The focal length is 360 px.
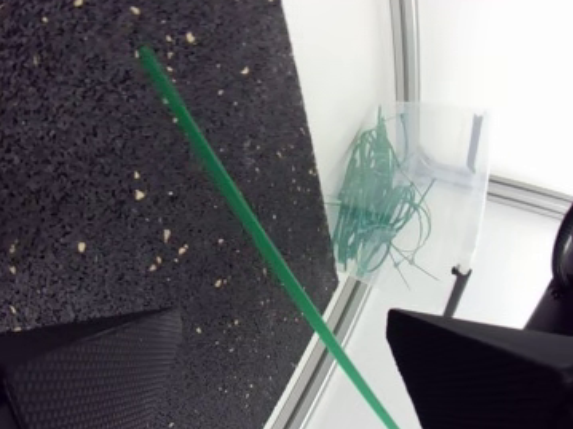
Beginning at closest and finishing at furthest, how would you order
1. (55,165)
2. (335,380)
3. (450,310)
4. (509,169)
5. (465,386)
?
1. (465,386)
2. (55,165)
3. (450,310)
4. (335,380)
5. (509,169)

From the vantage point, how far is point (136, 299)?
181 mm

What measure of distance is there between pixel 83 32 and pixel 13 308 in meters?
0.117

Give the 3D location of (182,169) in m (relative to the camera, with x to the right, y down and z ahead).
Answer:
(-0.057, -0.025, 0.192)

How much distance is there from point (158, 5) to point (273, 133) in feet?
0.447

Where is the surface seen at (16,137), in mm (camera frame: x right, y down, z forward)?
(-100, -29, 105)

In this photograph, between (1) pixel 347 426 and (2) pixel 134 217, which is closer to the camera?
(2) pixel 134 217

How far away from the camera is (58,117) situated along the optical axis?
0.392 feet

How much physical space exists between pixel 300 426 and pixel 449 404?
473 millimetres

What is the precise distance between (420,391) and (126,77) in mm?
163

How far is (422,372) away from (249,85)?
20.1 cm

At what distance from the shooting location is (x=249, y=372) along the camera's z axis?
0.322 metres

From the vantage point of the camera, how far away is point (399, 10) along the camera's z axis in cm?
49.7

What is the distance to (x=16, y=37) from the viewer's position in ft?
0.303

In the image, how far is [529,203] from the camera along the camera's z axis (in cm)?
64.0

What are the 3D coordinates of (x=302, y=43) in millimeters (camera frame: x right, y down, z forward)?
(14, -147, 287)

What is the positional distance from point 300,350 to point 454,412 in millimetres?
391

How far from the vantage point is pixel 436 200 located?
0.354 m

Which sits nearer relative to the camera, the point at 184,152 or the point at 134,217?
the point at 134,217

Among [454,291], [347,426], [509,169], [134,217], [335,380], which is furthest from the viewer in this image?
[509,169]

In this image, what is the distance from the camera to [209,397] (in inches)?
10.60

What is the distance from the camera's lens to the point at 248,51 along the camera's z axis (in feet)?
0.705

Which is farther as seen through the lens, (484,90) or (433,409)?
(484,90)
